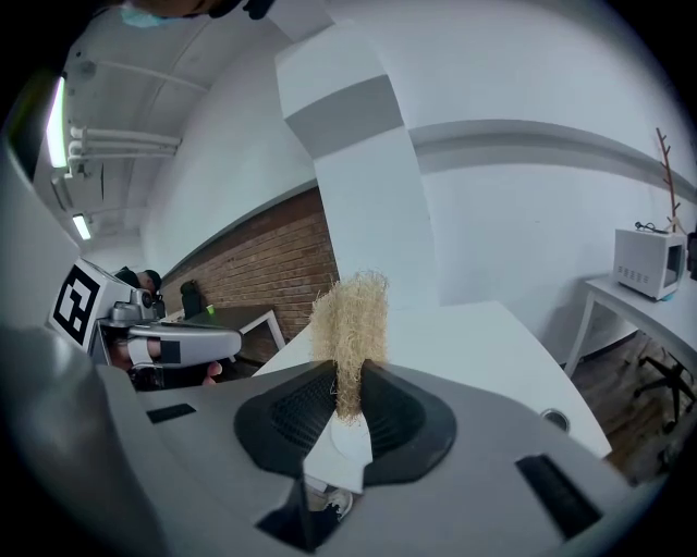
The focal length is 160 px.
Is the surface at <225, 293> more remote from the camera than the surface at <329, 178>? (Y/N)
Y
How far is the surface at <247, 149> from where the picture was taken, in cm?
Approx. 72.3 cm
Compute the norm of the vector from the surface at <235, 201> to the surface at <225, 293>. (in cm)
Approx. 93.9 cm
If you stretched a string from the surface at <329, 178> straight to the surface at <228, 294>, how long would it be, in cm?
Approx. 142.5 cm
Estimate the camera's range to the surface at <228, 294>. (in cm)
Approx. 135.0 cm
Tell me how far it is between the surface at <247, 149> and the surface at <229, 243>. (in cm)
Approx. 74.4 cm
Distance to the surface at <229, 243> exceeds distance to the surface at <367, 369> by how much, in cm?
Approx. 105.9 cm
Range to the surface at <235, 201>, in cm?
Approx. 85.0 cm
